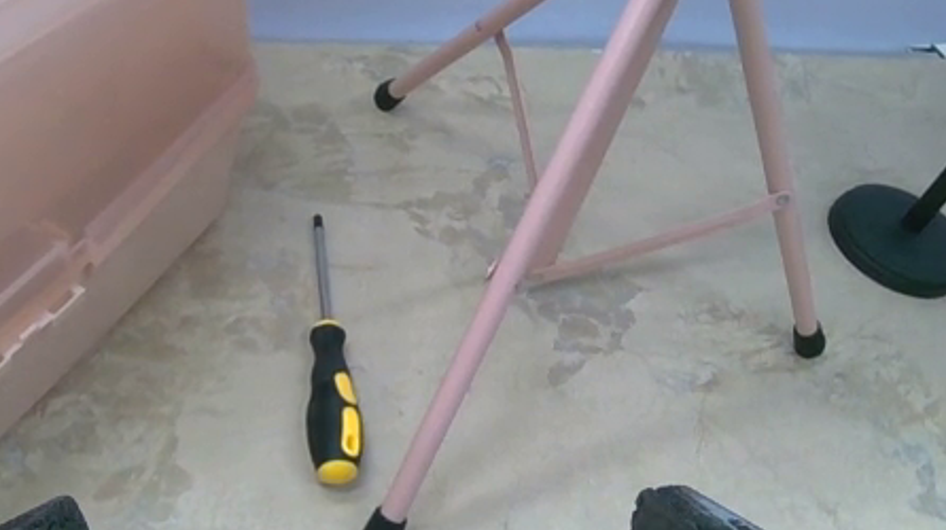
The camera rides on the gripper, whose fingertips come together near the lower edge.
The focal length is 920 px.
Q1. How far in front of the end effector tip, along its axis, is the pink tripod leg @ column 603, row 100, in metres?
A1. Roughly 0.261 m.

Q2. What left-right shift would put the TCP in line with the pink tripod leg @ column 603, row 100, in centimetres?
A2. 8.6 cm to the right.

